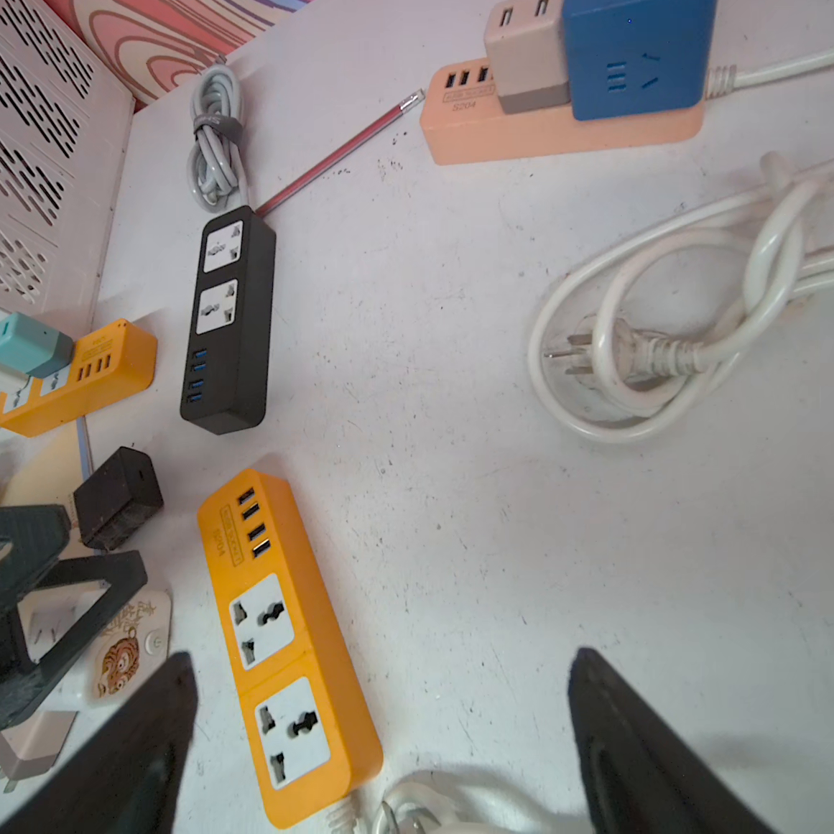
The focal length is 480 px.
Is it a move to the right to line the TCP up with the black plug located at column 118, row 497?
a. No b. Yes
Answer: a.
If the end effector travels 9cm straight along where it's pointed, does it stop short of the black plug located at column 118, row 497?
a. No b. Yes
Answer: b.
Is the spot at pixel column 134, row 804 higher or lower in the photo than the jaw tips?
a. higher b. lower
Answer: b.
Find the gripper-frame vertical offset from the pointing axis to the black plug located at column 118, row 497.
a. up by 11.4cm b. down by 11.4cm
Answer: b.
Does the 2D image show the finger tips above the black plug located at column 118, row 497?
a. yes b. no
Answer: b.
